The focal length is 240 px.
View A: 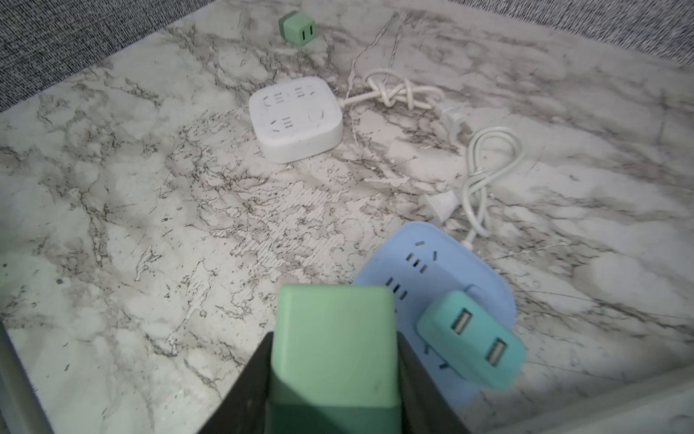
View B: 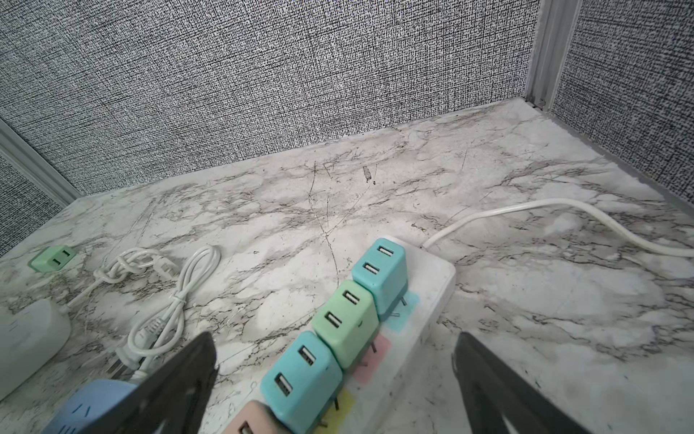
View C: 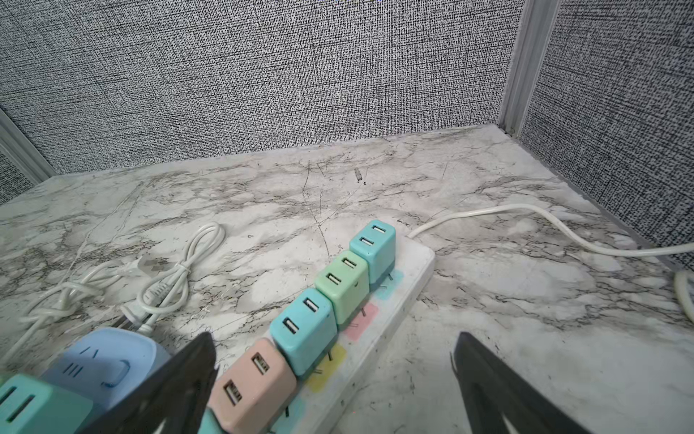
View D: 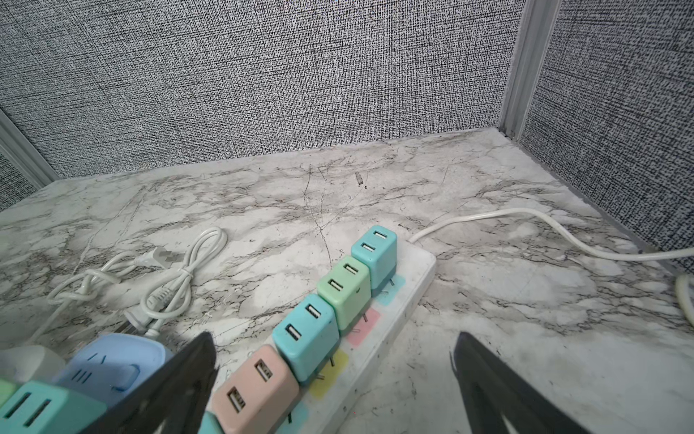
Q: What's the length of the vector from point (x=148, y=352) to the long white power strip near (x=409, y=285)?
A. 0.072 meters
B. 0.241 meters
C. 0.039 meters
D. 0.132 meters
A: B
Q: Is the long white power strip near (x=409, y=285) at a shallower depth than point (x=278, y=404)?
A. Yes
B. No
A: B
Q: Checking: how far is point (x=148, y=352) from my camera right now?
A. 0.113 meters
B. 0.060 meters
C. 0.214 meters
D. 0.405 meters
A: C
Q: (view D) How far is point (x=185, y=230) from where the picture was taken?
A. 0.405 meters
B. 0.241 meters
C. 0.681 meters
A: A
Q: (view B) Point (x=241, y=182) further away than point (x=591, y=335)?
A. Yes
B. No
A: A
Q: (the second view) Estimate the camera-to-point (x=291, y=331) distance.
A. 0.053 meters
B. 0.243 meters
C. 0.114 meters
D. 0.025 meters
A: B
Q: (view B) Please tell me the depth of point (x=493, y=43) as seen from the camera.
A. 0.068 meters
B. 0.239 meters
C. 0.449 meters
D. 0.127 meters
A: C
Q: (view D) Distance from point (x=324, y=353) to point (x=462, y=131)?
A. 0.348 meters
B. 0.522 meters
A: B
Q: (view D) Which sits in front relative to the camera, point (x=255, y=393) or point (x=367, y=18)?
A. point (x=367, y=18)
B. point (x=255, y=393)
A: B
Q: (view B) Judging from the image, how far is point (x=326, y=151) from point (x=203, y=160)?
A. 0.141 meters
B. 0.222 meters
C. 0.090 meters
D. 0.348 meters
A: D
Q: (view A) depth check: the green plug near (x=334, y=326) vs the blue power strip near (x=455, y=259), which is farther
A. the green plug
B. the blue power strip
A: B
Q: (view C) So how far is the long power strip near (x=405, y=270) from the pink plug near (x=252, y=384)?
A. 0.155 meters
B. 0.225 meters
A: A
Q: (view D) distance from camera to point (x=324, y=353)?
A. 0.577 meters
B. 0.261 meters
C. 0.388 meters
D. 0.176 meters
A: D
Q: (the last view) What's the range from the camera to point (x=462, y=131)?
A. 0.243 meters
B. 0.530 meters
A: B
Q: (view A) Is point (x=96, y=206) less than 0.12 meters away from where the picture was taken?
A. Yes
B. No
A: B
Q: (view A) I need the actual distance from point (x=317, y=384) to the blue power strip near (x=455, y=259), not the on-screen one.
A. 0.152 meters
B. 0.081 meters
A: A
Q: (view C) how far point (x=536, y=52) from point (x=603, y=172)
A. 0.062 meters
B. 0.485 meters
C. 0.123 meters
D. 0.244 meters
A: D
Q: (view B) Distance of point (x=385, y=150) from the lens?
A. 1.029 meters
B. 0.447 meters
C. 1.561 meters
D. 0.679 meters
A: B
